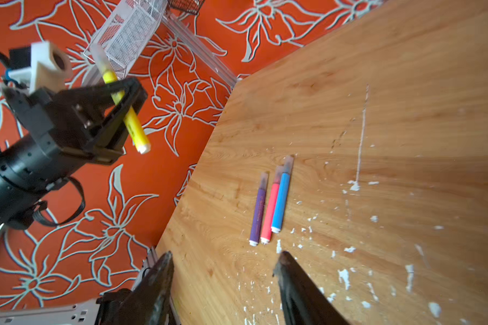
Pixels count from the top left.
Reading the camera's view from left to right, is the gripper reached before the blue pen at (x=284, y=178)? yes
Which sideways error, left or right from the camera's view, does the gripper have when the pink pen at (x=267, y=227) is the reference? left
